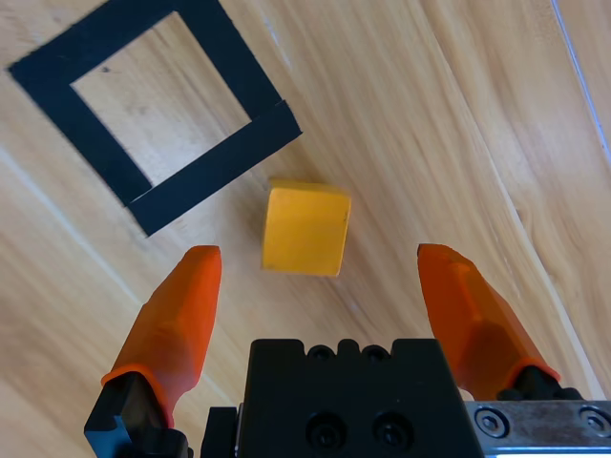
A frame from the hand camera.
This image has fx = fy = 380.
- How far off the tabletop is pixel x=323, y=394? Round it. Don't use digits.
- fifteen centimetres
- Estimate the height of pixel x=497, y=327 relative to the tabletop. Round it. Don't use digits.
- thirteen centimetres
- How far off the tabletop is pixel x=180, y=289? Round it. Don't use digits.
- ten centimetres
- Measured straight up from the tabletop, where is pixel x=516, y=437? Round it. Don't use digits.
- sixteen centimetres
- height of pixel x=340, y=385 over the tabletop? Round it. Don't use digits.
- fifteen centimetres
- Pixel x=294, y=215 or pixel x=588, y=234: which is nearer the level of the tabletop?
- pixel x=588, y=234
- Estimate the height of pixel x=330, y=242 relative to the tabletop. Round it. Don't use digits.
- four centimetres
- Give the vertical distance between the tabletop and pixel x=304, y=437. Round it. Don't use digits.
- sixteen centimetres
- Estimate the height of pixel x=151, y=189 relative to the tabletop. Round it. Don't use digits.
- zero centimetres
